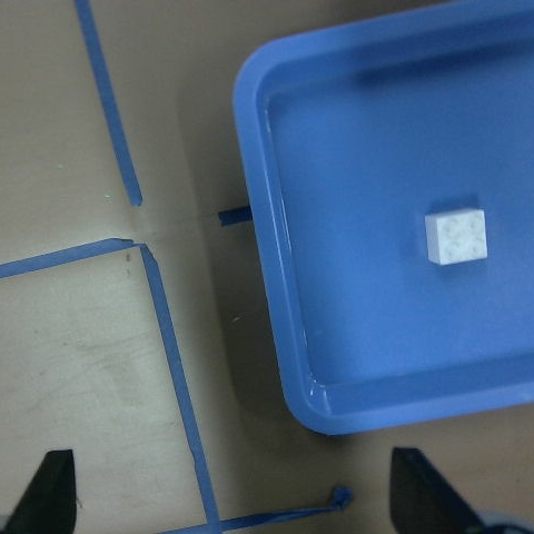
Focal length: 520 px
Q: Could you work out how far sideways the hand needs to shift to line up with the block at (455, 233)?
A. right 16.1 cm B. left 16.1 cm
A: A
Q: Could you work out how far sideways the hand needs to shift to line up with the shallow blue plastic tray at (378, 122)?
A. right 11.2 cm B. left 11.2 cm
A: A
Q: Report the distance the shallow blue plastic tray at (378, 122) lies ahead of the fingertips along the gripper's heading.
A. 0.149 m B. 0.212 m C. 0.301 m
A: B
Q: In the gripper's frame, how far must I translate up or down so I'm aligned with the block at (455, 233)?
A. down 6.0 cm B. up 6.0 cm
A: B
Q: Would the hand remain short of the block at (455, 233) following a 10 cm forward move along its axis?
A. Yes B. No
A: A
